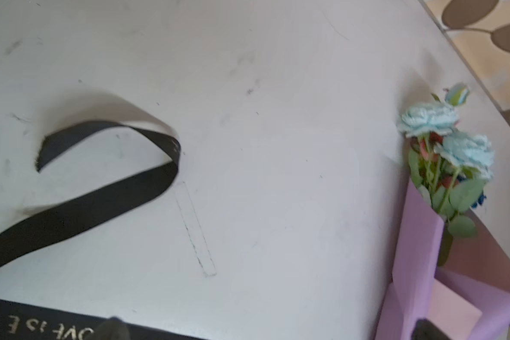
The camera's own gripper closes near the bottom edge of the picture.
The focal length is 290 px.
Prompt: Depth reading at the black ribbon (cm)?
Response: 20.1

Prompt: Identify whether the black ribbon is left or right of the gripper in the image.
Response: left

